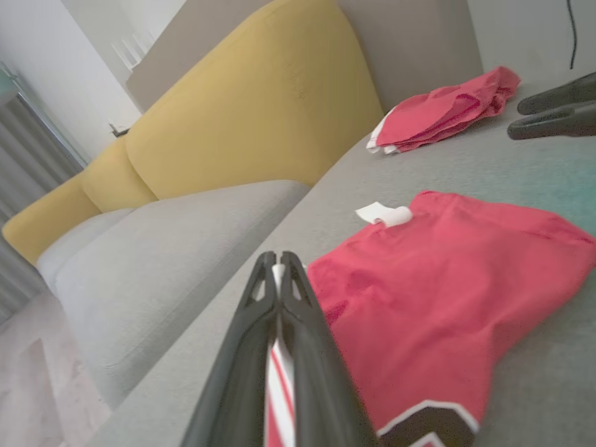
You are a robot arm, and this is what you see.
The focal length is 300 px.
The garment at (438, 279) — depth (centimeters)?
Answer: 17.9 cm
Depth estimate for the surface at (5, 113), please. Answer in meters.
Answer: 2.448 m
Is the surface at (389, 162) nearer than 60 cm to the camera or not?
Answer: yes
